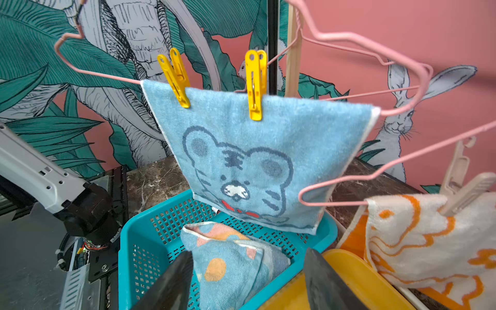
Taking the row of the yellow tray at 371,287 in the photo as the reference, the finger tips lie above it.
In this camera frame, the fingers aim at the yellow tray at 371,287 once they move down.
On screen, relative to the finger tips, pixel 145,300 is lower.
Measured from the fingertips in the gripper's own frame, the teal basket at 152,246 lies 20.7 centimetres to the left, 24.1 centimetres down and 19.8 centimetres forward.
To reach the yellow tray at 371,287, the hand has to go right.
